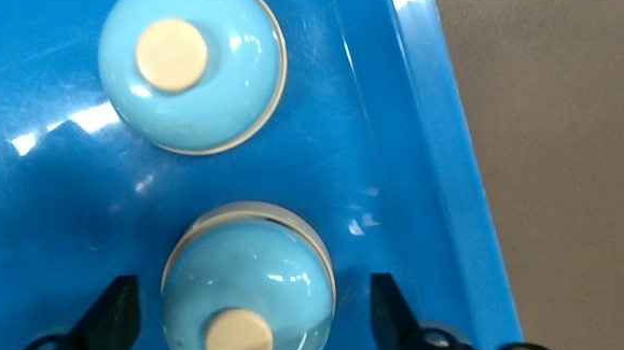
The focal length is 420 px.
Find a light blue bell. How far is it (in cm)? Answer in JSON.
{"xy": [246, 276], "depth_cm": 12.5}
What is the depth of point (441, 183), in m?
0.127
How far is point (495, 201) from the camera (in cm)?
16.1
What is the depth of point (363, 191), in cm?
15.9
